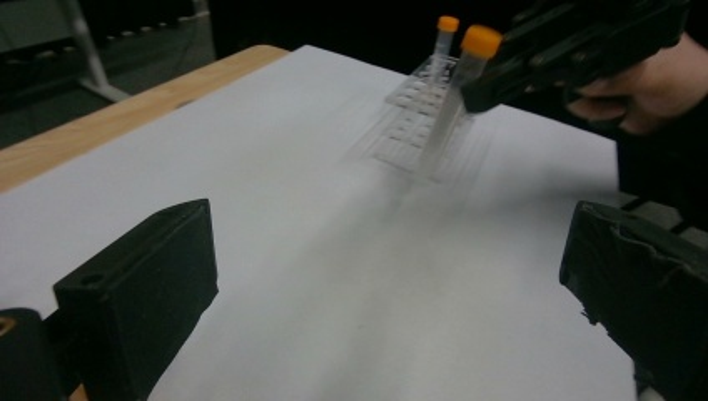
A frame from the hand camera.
| the orange cap at <483, 37> distance from viewpoint | 0.212m |
| the orange cap at <483, 37> physical width | 0.020m |
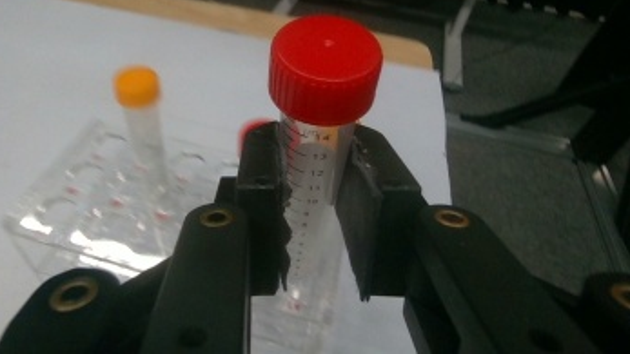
| the red cap at <327, 49> distance from viewpoint | 0.067m |
| the red cap at <327, 49> physical width | 0.018m |
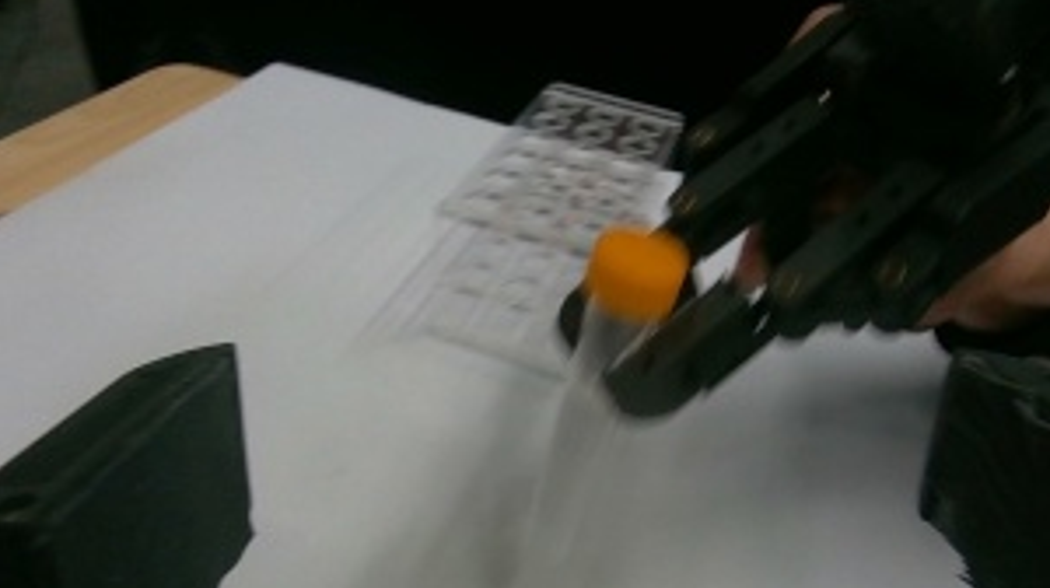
| the orange cap at <642, 257> distance from viewpoint | 0.164m |
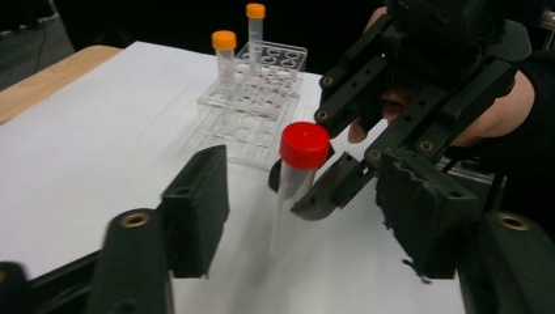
| the red cap at <305, 136> distance from viewpoint | 0.124m |
